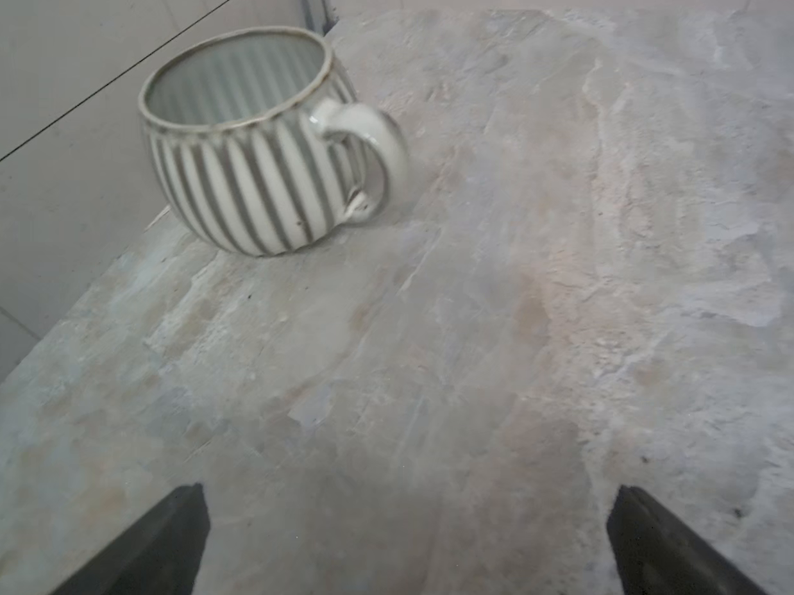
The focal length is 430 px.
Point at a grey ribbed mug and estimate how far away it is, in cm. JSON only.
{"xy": [259, 131], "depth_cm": 16.7}
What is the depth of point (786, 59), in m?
0.291
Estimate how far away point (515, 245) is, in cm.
21.1
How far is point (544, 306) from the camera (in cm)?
18.7
